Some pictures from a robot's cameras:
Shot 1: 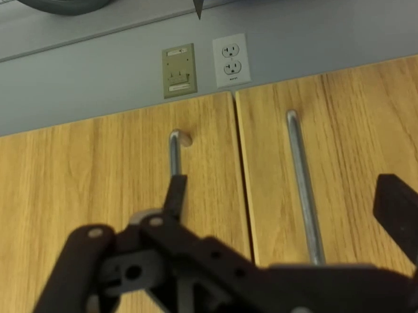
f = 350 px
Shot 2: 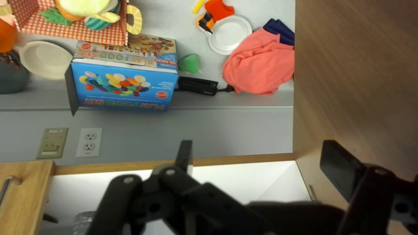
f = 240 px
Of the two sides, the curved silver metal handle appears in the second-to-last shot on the right.
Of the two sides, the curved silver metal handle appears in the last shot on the left.
